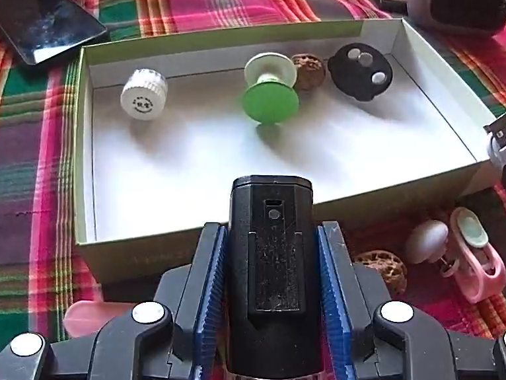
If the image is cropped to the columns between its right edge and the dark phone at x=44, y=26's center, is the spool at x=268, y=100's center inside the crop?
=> yes
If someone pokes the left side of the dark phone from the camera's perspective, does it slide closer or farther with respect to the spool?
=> closer
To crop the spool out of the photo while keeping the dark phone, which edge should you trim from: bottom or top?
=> bottom
